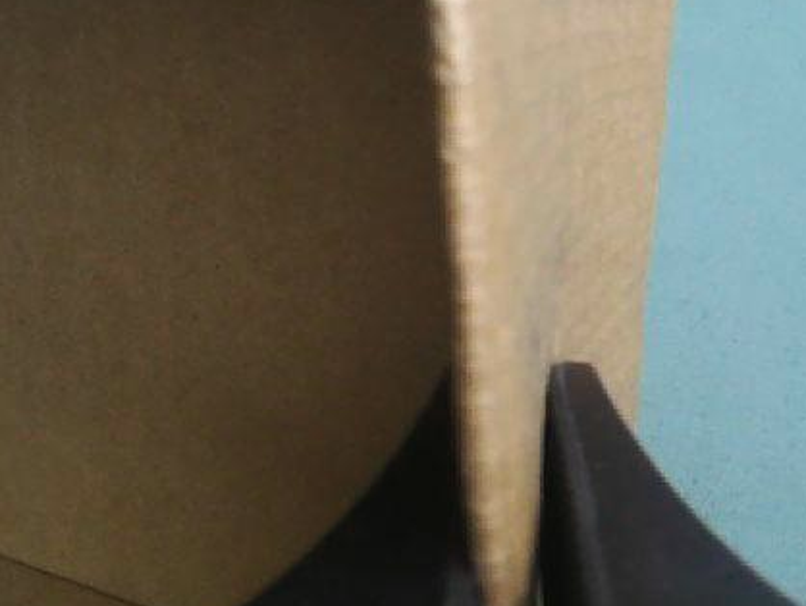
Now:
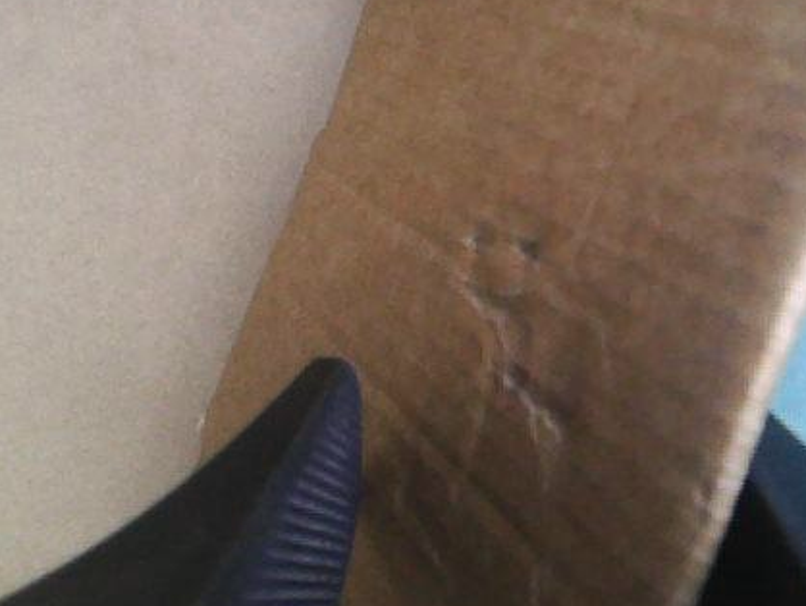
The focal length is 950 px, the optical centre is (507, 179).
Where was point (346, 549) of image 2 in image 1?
on the gripper
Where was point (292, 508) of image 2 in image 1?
on the gripper
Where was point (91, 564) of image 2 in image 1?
on the gripper
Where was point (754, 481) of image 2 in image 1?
on the gripper
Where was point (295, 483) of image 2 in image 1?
on the gripper
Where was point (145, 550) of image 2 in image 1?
on the gripper
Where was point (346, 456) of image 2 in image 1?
on the gripper
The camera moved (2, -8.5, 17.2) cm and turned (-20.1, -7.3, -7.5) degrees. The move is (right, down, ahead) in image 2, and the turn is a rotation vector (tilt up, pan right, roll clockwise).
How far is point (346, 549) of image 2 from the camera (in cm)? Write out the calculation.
Same point in image 1: it moves with the camera, so can't triangulate
Estimated depth ≈ 11.2 cm
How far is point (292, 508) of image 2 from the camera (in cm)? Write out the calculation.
Same point in image 1: it moves with the camera, so can't triangulate
Estimated depth ≈ 8.9 cm
